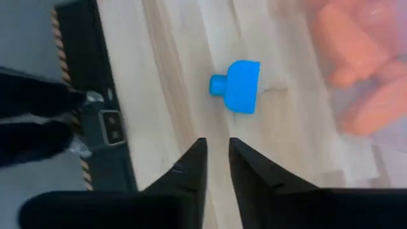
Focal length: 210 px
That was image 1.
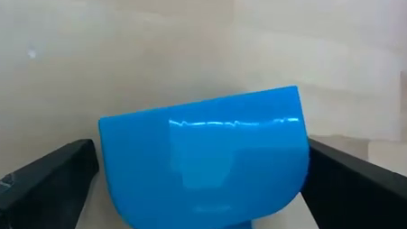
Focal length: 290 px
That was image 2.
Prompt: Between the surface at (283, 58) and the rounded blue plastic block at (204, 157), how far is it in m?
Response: 0.069

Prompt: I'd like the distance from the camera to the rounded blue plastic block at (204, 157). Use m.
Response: 0.085

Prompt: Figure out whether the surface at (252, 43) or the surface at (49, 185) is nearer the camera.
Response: surface at (49, 185)

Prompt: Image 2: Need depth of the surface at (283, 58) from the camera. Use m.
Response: 0.132

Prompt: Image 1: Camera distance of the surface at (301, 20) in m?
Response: 0.277

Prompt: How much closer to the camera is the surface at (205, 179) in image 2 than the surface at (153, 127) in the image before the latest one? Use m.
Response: 0.199

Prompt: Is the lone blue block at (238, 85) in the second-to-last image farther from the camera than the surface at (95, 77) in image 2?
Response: Yes.

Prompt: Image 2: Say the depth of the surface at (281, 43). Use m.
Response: 0.132

